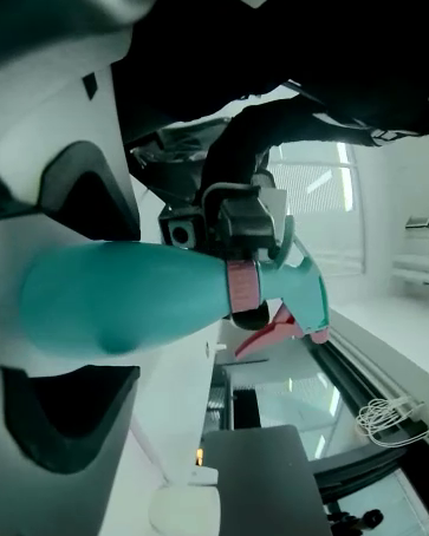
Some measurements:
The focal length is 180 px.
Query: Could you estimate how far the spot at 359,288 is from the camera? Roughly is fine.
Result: 5 feet
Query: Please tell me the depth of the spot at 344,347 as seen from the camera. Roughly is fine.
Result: 3 feet
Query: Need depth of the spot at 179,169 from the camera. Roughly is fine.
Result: 4 feet
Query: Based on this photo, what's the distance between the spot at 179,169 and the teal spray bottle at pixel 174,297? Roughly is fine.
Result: 4 feet
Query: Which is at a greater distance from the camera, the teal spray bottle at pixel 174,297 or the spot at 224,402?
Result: The spot at 224,402
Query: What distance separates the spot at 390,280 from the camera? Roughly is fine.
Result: 5 feet
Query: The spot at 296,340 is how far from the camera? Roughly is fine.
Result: 6 feet
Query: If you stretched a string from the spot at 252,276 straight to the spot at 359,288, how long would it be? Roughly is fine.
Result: 7 feet
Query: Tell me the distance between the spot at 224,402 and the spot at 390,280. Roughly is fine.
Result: 7 feet
